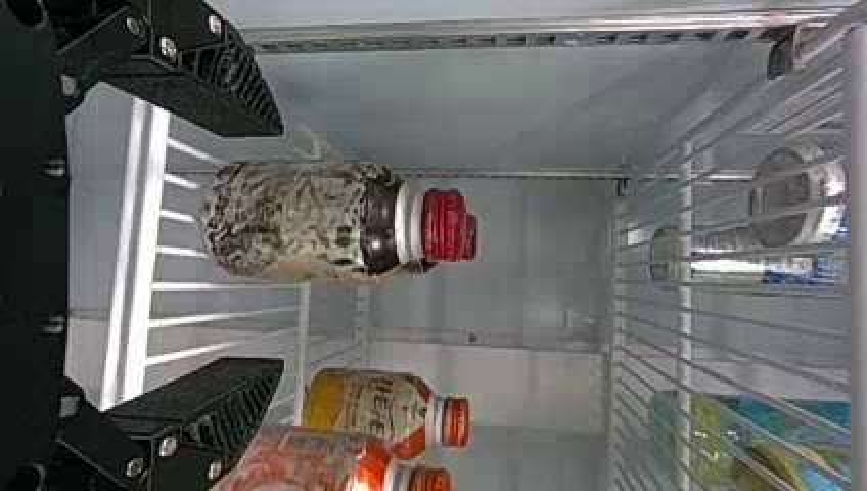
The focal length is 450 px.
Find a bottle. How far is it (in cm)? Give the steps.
Position in the image: (383, 404)
Edges: (313, 385), (466, 437)
Size in the image = √((466 − 313)² + (437 − 385)²) = 162 px
True size ≈ 12.7 cm
Depth = focal length × true size / size in the image = 450 × 12.7 / 162 = 35.3 cm
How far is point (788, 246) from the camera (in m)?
0.19
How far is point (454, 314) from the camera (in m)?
0.52
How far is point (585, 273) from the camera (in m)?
0.50
